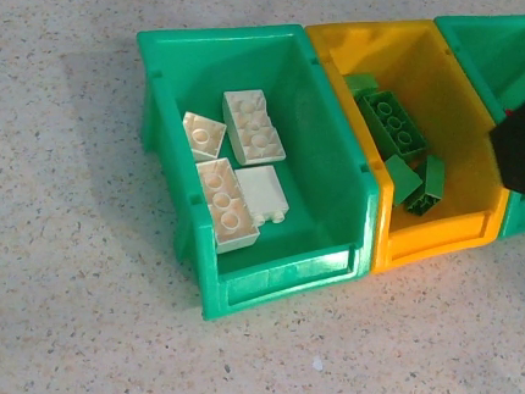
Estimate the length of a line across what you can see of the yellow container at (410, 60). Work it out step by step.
True size ≈ 18.1 cm
Edges: (385, 24), (447, 251)
Size in pixels = √((447 − 385)² + (251 − 24)²) = 235 px
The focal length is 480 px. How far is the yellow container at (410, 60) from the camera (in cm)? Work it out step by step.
Depth = focal length × true size / size in pixels = 480 × 18.1 / 235 = 37.0 cm
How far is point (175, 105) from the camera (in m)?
0.284
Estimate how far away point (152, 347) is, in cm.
30.3
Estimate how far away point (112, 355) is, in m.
0.295
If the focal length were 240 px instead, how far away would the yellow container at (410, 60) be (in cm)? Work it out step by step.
Depth = focal length × true size / size in pixels = 240 × 18.1 / 235 = 18.5 cm
